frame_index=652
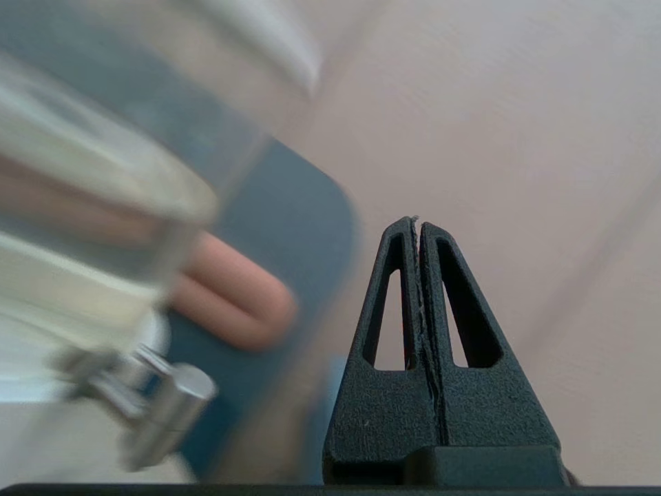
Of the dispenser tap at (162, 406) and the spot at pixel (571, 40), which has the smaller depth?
The dispenser tap at (162, 406).

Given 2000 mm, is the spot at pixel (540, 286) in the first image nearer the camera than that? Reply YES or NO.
YES.

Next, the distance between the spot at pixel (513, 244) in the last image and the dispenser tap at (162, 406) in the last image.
892 mm.

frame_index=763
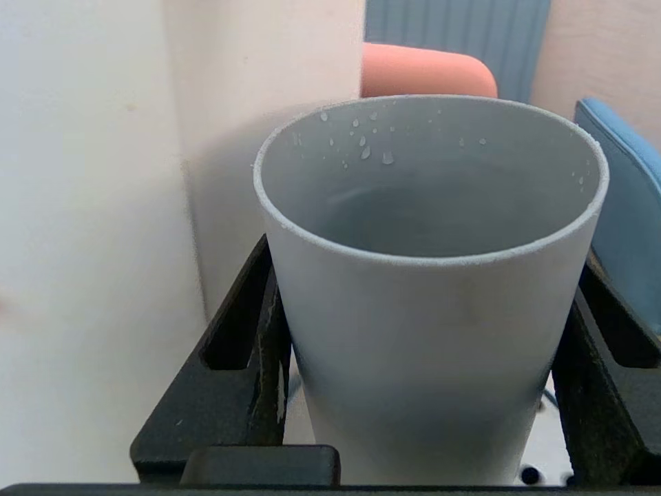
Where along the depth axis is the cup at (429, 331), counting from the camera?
70 mm.

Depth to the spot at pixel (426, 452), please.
91 mm.

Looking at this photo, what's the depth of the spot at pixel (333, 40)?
133 mm.

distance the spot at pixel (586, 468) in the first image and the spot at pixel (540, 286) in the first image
448 mm.

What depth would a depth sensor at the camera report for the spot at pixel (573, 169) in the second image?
94 mm.

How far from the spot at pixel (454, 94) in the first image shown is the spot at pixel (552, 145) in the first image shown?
245 mm.

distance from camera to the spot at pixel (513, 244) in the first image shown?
982 mm.

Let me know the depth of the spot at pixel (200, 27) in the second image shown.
93 mm.

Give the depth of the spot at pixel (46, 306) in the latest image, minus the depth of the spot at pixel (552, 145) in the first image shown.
-846 mm.

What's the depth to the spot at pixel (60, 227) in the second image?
95 mm.

